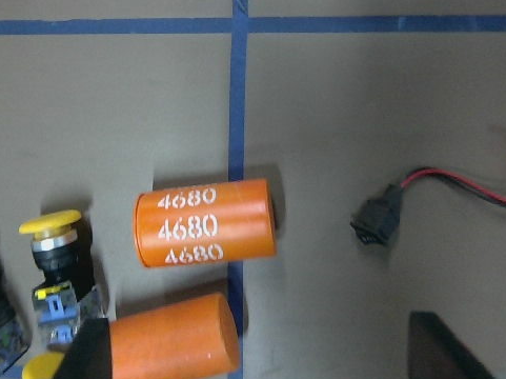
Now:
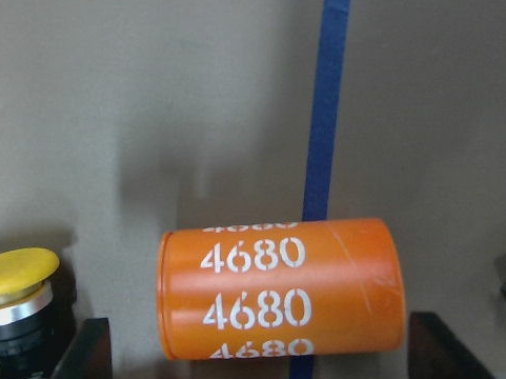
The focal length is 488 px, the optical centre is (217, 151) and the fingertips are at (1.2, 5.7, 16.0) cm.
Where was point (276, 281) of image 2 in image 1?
[199, 211]
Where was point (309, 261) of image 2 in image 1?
[218, 199]
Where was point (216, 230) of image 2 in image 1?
[170, 189]
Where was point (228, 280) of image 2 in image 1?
[172, 213]
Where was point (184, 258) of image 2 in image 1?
[149, 205]
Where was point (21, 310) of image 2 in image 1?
[58, 241]
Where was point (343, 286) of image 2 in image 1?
[236, 212]
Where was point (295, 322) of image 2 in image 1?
[209, 234]
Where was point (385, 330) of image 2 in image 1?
[260, 237]
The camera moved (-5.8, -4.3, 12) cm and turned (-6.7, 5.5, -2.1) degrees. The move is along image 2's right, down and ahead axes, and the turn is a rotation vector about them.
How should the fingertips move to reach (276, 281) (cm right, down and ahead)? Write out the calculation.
Match in image 1: (199, 211)
Lens distortion: small
With the camera's turn undone = (199, 211) rotated by (6.7, -5.5, 2.1) degrees = (151, 152)
Shift in y = 152 - 281 = -129 px
Pixels from centre = 152 - 151 = 1 px
Depth = (focal length × move down - pixels from centre × move ahead) / shift = (488 × (-4.3) - 1 × 12) / (-129) = (-2098.4 - 12) / (-129) = -2110.4 / (-129) = 16.4 cm
Right of the camera = (x - centre x) × depth / focal length = (276 - 217) × 16.4 / 488 = 2.0 cm
Down from the camera = (y - centre y) × depth / focal length = (281 - 151) × 16.4 / 488 = 4.4 cm
Offset = (right, down, depth) - fingertips = (2.0, 4.4, 16.4) - (1.2, 5.7, 16.0) = (0.8, -1.3, 0.4) cm
Between the fingers? maybe
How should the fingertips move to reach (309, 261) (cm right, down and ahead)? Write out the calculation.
Match in image 1: (218, 199)
Lens distortion: small
With the camera's turn undone = (218, 199) rotated by (6.7, -5.5, 2.1) degrees = (170, 141)
Shift in x = 170 - 309 = -139 px
Pixels from centre = 170 - 217 = -47 px
Depth = (focal length × move right - pixels from centre × move ahead) / shift = (488 × (-5.8) - (-47) × 12) / (-139) = (-2830.4 - (-564)) / (-139) = -2266.4 / (-139) = 16.3 cm
Right of the camera = (x - centre x) × depth / focal length = (309 - 217) × 16.3 / 488 = 3.1 cm
Down from the camera = (y - centre y) × depth / focal length = (261 - 151) × 16.3 / 488 = 3.7 cm
Offset = (right, down, depth) - fingertips = (3.1, 3.7, 16.3) - (1.2, 5.7, 16.0) = (1.9, -2.0, 0.3) cm
Between the fingers? no
